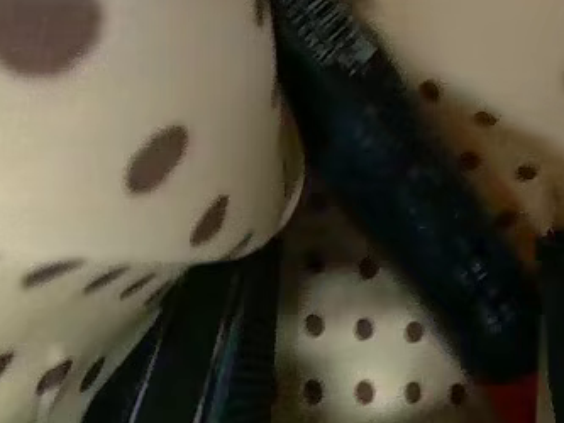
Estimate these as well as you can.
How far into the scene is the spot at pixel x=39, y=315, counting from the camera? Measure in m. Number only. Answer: 0.067
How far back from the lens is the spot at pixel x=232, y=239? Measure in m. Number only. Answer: 0.075
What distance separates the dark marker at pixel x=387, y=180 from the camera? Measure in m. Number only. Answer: 0.092
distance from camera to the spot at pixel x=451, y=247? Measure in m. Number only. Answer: 0.096
